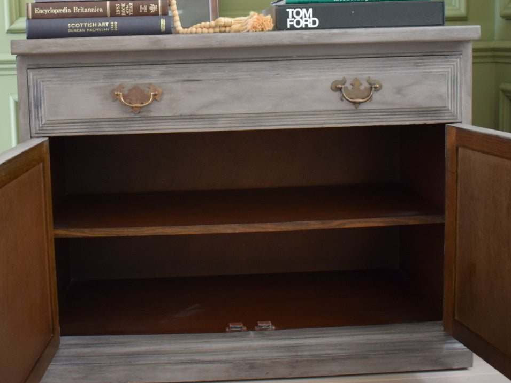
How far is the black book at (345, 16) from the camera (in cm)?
121.4
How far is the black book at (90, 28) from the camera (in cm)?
118.3
